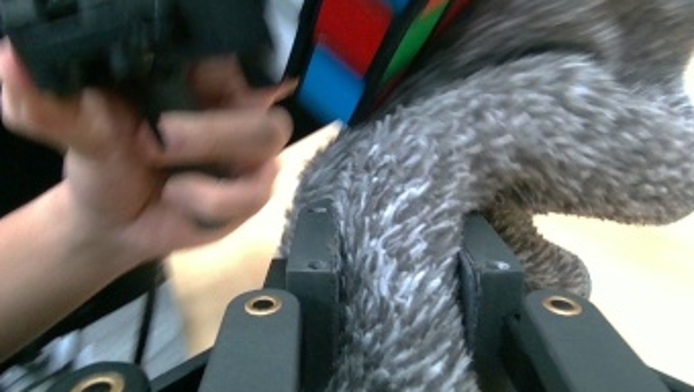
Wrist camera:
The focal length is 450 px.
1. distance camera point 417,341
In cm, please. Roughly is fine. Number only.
8
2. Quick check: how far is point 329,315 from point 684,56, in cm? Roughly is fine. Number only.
9
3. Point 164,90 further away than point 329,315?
Yes
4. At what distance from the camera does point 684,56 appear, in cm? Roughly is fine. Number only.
9
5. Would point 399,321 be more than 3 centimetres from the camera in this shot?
Yes
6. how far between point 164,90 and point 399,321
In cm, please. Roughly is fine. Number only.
14
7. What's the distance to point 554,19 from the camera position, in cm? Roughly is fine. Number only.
9
